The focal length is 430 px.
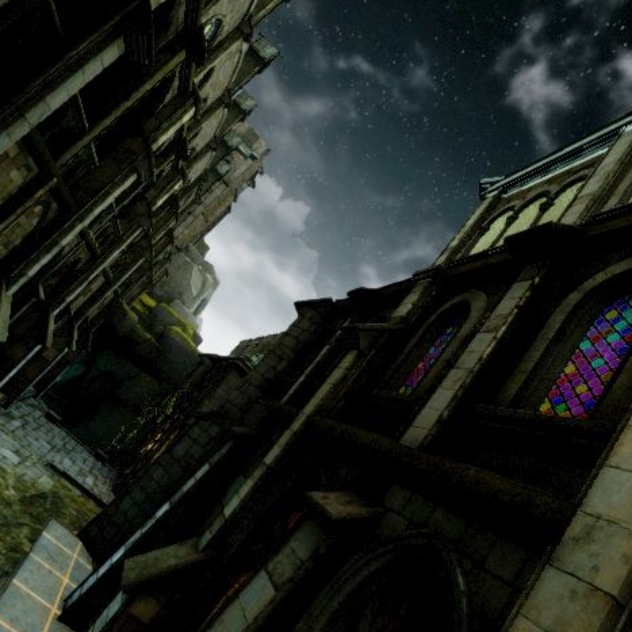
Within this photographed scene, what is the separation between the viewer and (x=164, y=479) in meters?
10.6

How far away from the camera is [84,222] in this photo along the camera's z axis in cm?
1278

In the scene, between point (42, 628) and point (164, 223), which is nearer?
point (42, 628)

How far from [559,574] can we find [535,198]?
10.3 m

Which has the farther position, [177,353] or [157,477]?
[177,353]

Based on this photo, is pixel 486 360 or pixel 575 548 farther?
pixel 486 360

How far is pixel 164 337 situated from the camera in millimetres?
35587

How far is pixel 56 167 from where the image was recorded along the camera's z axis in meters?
9.73

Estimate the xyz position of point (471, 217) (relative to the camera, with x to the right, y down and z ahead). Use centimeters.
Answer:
(435, -281, 1303)

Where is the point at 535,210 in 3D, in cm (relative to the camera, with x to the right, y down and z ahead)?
(521, -254, 1120)

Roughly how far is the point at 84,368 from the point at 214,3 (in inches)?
1091

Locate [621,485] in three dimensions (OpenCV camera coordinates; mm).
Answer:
(1733, 976, 2670)

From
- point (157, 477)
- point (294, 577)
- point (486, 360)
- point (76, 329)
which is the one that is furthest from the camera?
point (76, 329)

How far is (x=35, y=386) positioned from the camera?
1047 inches

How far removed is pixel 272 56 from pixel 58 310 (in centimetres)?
2146

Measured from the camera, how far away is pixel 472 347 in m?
5.48

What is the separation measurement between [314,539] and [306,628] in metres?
0.75

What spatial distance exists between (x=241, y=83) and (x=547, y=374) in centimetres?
2908

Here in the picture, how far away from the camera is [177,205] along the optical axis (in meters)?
22.5

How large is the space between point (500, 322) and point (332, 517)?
3039mm

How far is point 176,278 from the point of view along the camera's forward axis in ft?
145

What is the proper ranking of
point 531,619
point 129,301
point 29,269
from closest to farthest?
1. point 531,619
2. point 29,269
3. point 129,301

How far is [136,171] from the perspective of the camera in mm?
13332
